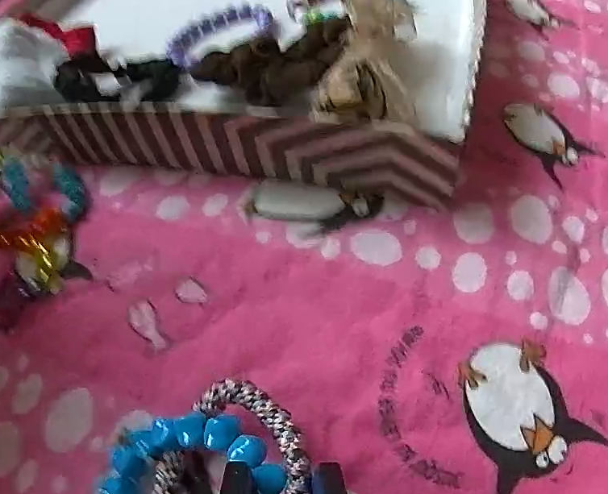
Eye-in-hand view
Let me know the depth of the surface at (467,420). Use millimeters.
The depth is 137 millimeters.
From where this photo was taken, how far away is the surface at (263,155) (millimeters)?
That's 191 millimeters.
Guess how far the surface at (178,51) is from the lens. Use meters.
The camera is 0.272 meters from the surface at (178,51).
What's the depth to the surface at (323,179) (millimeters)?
The surface at (323,179) sits about 193 millimeters away.
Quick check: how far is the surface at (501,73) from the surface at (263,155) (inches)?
About 5.8 inches apart.
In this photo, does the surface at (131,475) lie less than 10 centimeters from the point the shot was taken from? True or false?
False
